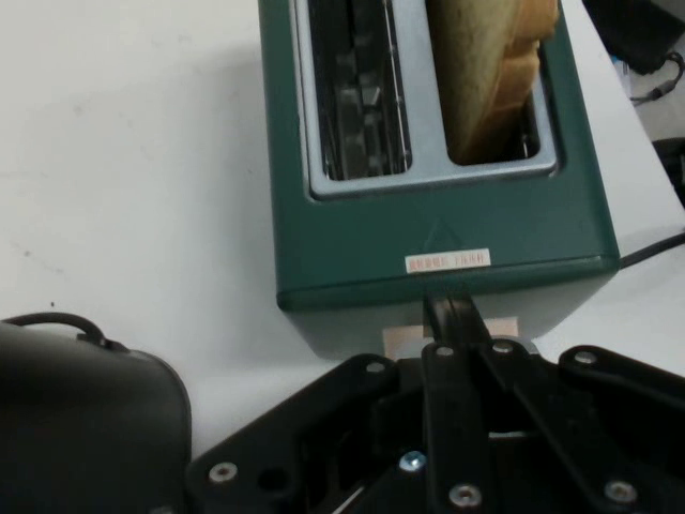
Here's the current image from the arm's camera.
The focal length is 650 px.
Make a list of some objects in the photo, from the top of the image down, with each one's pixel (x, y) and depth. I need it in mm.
bread slice: [487, 62]; 247 mm
green toaster: [371, 207]; 240 mm

